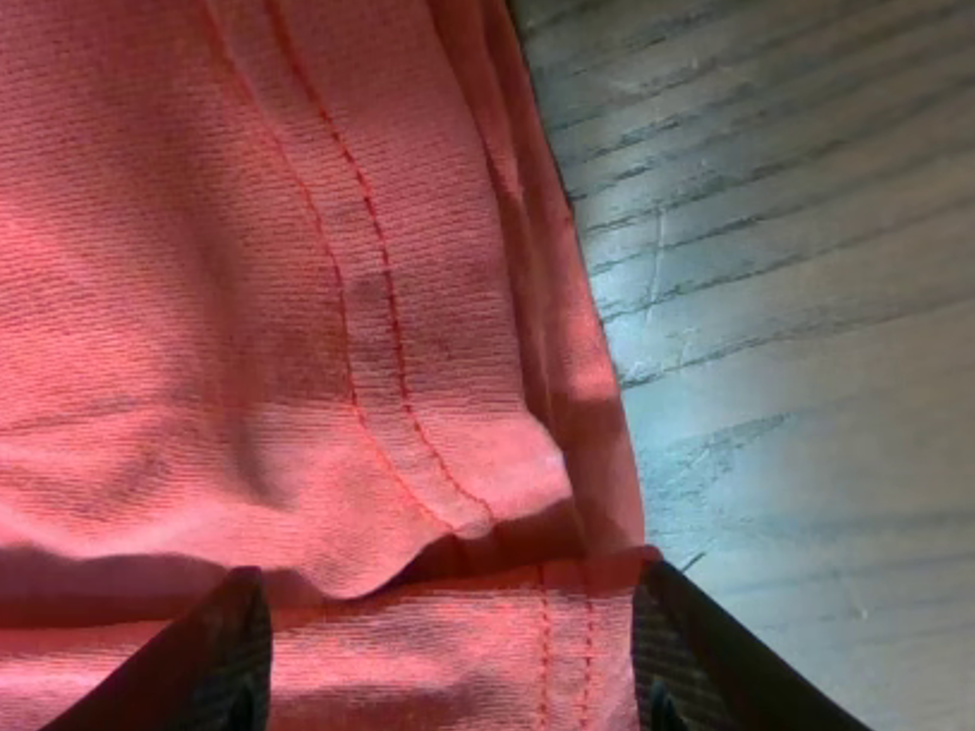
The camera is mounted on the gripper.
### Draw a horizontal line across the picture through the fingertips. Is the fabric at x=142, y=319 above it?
yes

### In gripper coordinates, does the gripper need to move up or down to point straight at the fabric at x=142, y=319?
up

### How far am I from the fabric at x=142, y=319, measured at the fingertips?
0.051 meters

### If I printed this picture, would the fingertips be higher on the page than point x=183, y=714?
yes

